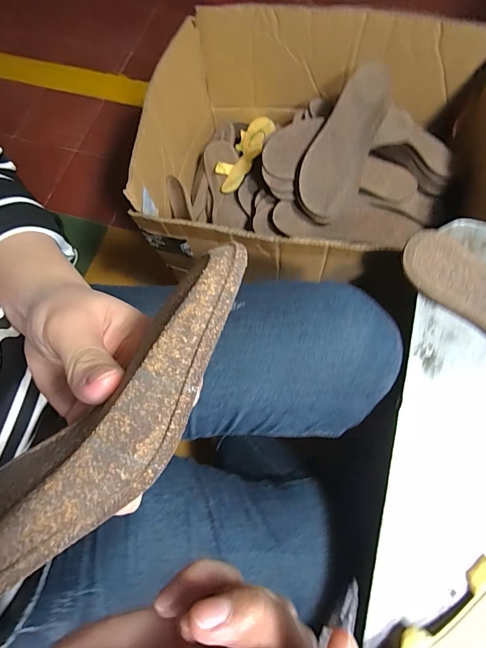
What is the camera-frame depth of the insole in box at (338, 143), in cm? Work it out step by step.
Opposite edges: (372, 63), (314, 219)
True size across the view ≈ 26.6 cm
Size in pixels = √((372 − 314)² + (219 − 63)²) = 166 px
Focal length ≈ 370 px
Distance = focal length × true size / size in pixels = 370 × 26.6 / 166 = 59.3 cm
